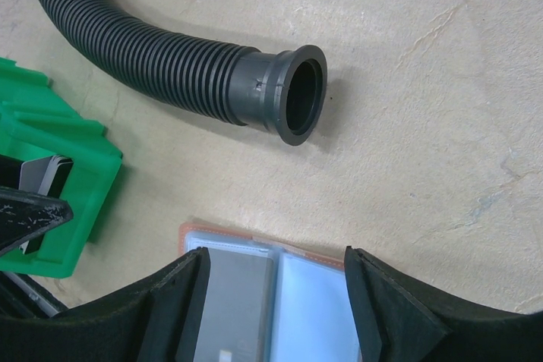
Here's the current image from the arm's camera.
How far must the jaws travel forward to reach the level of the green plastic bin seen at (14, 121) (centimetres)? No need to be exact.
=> 9 centimetres
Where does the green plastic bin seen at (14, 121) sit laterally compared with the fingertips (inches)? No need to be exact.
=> 7 inches to the left
